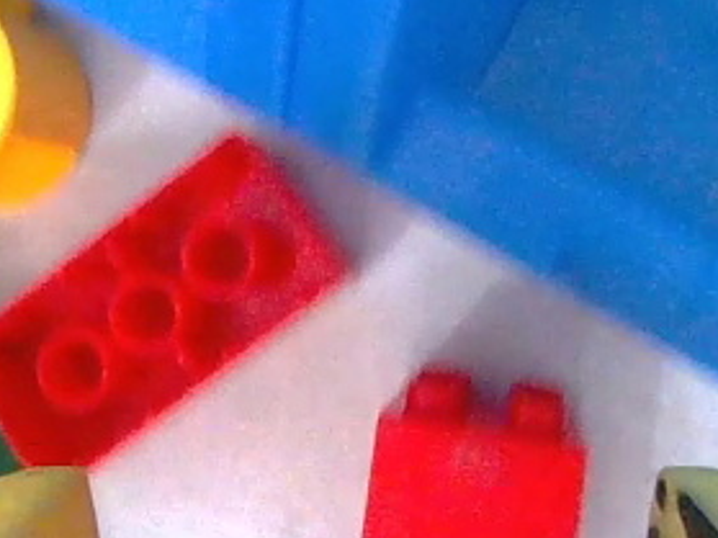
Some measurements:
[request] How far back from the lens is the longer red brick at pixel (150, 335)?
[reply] 17.6 cm
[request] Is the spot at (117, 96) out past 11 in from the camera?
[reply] no
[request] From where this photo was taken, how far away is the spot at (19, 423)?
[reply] 17.9 cm
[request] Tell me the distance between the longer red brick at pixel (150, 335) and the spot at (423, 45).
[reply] 7.8 cm
